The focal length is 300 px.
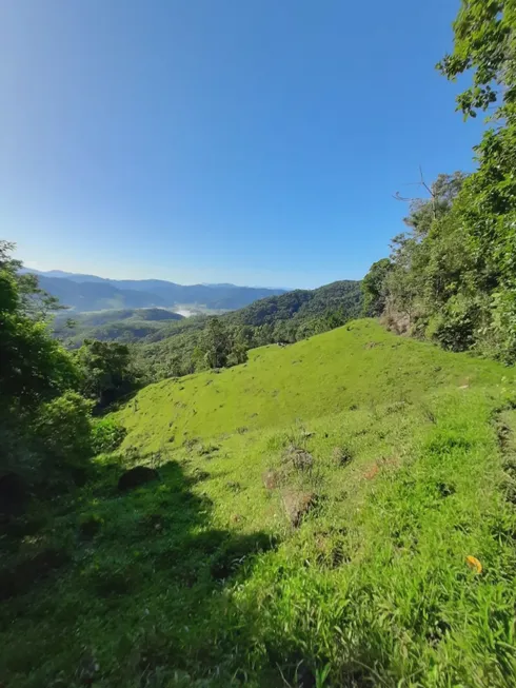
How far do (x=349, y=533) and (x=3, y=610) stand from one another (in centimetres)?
740

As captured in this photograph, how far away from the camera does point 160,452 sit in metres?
32.7

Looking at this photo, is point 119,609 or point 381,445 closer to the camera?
point 119,609

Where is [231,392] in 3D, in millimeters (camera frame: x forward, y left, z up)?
(46438, 4195, -7567)

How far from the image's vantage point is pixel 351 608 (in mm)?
4453

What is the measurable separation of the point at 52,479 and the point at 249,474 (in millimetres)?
10826

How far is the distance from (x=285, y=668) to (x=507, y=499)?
5.18 m

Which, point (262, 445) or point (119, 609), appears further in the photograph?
point (262, 445)

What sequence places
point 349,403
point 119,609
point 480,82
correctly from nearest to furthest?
point 480,82, point 119,609, point 349,403

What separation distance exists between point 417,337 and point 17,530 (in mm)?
44111

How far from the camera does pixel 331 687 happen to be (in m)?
3.36

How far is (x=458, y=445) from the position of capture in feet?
30.1

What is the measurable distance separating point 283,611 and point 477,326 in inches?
337

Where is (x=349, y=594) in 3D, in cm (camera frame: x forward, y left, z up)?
(468, -143, -394)

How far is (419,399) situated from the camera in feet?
63.6

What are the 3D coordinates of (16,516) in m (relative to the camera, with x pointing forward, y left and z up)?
(11.80, 9.59, -6.85)

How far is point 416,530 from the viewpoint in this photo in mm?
6000

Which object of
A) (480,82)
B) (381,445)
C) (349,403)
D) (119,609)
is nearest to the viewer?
(480,82)

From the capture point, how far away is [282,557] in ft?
20.7

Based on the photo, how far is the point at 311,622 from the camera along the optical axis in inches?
169

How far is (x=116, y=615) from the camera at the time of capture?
561 centimetres

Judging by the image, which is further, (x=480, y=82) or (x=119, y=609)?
(x=119, y=609)

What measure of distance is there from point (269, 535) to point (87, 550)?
18.6 ft
